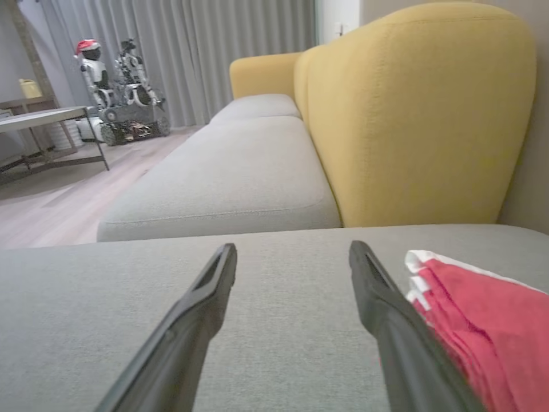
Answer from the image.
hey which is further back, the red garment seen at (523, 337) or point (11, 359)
Point (11, 359) is further away.
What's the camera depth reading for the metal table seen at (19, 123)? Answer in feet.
Around 5.8 ft.
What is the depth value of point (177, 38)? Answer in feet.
The camera is 11.1 ft from point (177, 38).
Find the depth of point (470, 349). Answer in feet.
It's roughly 0.4 ft from the lens.
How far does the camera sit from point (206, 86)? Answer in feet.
11.8 ft or so.
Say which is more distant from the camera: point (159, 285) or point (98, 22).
point (98, 22)
